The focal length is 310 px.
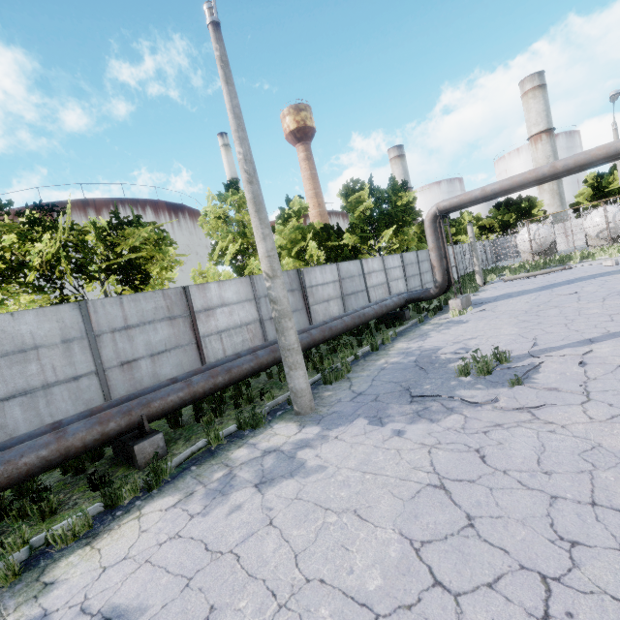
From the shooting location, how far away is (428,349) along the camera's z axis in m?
9.87

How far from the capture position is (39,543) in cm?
443

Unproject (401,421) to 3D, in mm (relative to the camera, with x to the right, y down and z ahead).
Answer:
(1667, 2037, 5645)

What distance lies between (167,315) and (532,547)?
31.8ft

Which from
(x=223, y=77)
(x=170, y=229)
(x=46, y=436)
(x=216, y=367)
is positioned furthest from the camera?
(x=170, y=229)

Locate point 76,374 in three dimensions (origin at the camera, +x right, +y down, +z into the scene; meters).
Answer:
(-5.95, 1.64, 7.89)

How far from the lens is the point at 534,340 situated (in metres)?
8.40

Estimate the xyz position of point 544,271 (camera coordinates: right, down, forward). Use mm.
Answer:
(16163, -2633, 21328)

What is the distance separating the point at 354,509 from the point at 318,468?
109 cm

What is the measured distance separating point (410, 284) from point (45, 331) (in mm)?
21866

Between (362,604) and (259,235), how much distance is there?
5.98m

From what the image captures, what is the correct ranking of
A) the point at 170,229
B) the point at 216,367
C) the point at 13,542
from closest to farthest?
the point at 13,542
the point at 216,367
the point at 170,229

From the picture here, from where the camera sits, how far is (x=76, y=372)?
311 inches

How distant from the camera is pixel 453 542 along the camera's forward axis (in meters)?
3.04

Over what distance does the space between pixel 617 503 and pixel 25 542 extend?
7.20 m

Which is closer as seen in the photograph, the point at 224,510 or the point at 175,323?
the point at 224,510

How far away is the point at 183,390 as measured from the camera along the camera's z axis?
6.93m

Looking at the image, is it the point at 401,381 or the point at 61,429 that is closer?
the point at 61,429

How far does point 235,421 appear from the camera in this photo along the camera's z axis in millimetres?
6852

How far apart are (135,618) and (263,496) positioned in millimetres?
1780

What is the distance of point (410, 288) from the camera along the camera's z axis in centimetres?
2391

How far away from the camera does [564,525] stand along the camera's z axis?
2957 millimetres

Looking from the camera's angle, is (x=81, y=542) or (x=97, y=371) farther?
(x=97, y=371)
